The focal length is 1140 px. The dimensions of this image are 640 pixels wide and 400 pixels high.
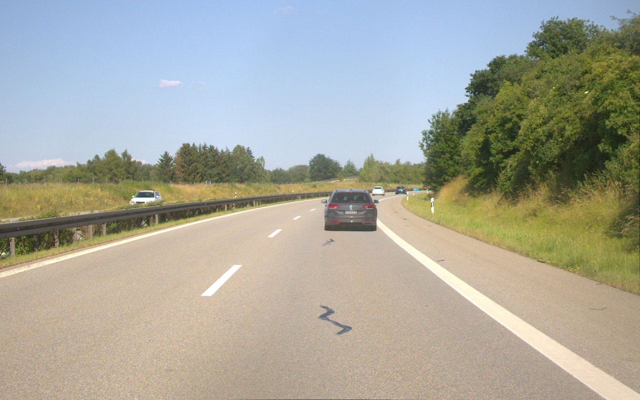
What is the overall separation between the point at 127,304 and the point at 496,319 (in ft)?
15.2

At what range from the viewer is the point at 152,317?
13070 mm

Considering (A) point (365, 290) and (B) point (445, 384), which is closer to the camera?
(B) point (445, 384)

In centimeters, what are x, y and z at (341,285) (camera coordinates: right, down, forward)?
(36, 137, 1747)

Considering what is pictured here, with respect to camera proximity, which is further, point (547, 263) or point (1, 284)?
point (547, 263)

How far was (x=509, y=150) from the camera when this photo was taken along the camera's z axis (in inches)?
2481

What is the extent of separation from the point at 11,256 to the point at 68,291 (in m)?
7.16

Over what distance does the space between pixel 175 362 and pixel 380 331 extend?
293 centimetres

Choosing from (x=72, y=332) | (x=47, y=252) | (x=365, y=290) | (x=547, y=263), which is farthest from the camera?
(x=47, y=252)

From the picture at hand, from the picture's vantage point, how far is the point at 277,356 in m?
10.4

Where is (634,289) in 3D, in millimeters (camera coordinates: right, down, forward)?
(4695, 1379, 16917)

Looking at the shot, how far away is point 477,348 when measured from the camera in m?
10.9

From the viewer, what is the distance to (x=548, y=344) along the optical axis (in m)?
11.2

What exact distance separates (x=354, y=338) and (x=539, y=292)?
19.2 feet

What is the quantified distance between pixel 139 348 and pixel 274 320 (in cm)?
256

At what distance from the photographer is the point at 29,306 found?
14.1 m

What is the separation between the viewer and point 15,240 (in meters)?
24.4

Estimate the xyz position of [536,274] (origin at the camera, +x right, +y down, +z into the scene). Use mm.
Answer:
(3766, 1353, 19708)

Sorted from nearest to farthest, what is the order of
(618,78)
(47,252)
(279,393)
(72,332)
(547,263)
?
(279,393)
(72,332)
(547,263)
(47,252)
(618,78)

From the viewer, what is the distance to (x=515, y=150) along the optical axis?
63.1 meters

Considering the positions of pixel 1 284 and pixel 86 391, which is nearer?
pixel 86 391

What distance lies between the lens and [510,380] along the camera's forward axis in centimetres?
920

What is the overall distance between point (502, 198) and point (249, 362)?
5220 centimetres
